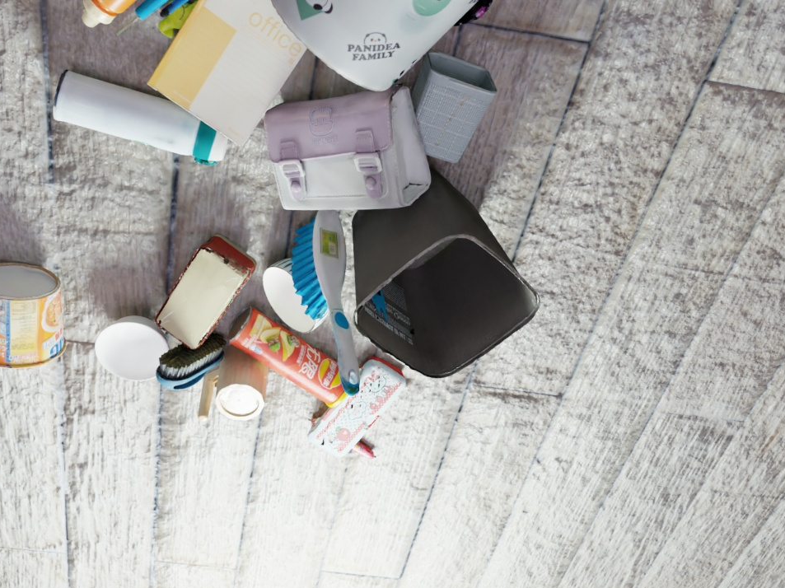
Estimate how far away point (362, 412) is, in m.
1.272
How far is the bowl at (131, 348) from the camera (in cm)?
121.4
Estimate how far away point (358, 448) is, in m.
1.358
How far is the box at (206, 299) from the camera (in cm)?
114.6
